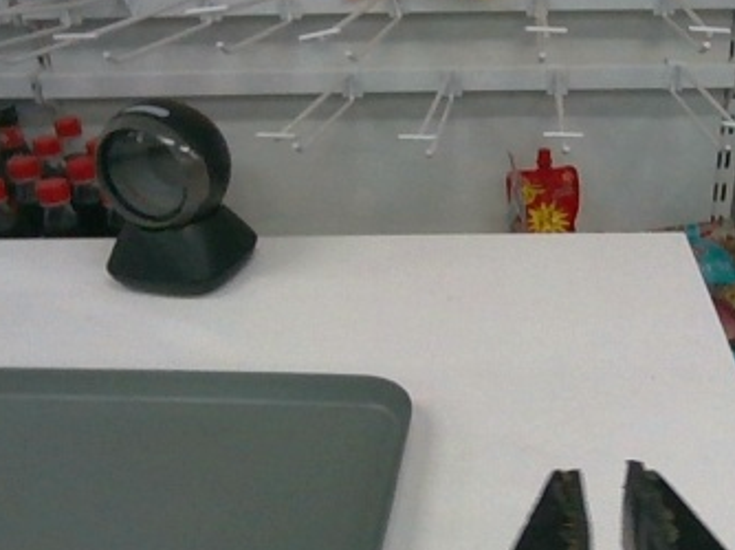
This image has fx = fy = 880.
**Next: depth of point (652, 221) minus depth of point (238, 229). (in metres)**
0.465

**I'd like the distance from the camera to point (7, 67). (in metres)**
1.195

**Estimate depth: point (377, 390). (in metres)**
0.536

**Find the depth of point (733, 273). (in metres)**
1.034

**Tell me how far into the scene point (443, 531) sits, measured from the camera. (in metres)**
0.442

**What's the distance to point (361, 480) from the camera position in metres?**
0.480

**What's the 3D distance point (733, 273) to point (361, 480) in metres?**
0.722

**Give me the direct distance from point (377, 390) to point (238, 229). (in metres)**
0.228

